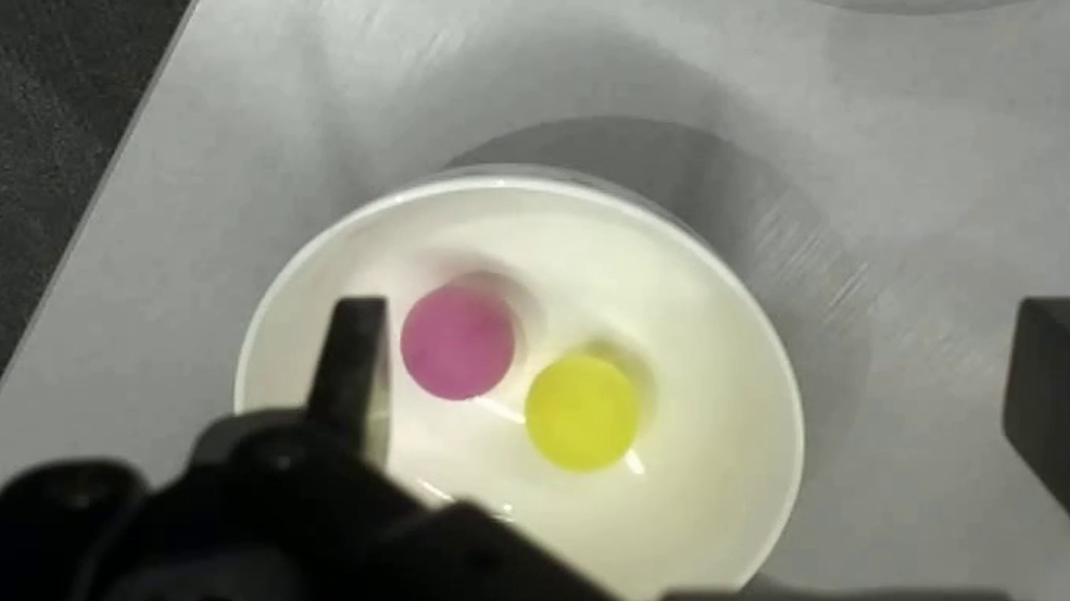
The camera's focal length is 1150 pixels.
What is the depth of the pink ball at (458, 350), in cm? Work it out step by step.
Actual span ≈ 4.0 cm
Edge pixels: (458, 286), (458, 399)
Span in pixels = 399 - 286 = 113 px
Distance from the camera = focal length * actual span / span in pixels = 1150 * 4.0 / 113 = 40.7 cm
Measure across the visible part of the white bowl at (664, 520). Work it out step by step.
Actual span ≈ 16.3 cm
Edge pixels: (311, 242), (798, 481)
Span in pixels = sqrt((798 - 311)^2 + (481 - 242)^2) = 542 px
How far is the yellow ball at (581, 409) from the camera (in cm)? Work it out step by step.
Actual span ≈ 4.1 cm
Edge pixels: (581, 353), (581, 471)
Span in pixels = 471 - 353 = 118 px
Distance from the camera = focal length * actual span / span in pixels = 1150 * 4.1 / 118 = 40.0 cm
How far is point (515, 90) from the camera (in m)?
0.394
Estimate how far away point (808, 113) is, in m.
0.383
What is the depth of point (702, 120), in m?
0.389
